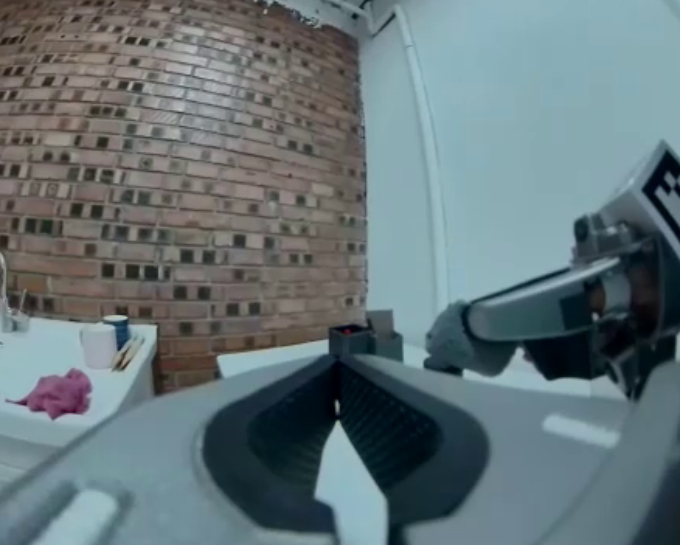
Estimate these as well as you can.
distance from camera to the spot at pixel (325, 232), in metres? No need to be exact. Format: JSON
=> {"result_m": 0.94}
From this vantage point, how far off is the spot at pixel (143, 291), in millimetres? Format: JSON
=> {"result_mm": 594}
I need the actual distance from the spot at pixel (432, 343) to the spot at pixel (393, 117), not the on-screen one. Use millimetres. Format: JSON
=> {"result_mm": 1042}
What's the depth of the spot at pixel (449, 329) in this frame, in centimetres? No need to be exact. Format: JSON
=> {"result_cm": 16}
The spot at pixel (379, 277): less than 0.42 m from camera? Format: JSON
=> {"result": false}
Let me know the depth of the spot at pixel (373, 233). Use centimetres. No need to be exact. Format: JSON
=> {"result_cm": 103}
